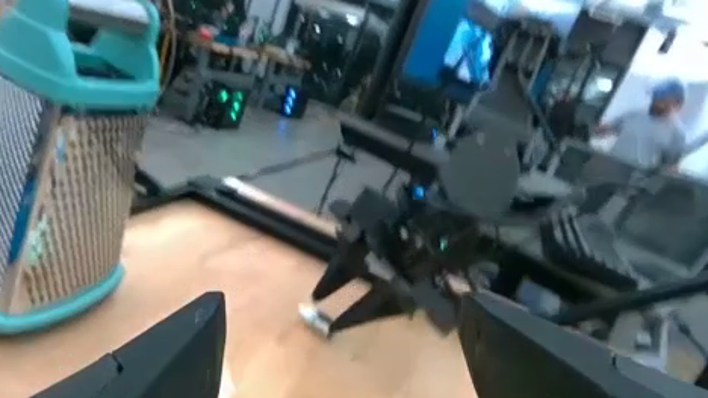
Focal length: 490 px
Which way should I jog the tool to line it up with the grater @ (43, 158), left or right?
left
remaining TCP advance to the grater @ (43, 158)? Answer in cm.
about 22.3 cm
